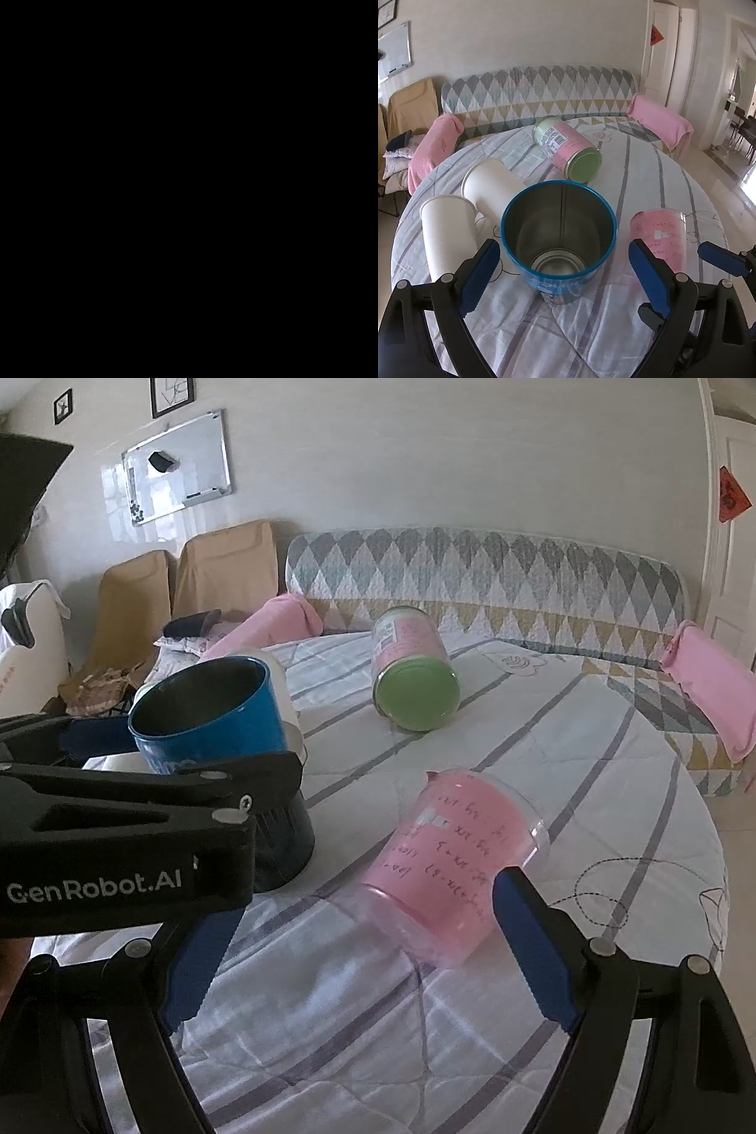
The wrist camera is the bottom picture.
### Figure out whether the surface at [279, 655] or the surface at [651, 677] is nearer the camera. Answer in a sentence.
Between the surface at [651, 677] and the surface at [279, 655], the one that comes first in depth is the surface at [279, 655].

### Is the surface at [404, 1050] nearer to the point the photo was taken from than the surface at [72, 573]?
yes

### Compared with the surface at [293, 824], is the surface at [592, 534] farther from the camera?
yes

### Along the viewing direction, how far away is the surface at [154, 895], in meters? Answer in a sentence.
The camera sees the surface at [154, 895] at a depth of 0.058 m.

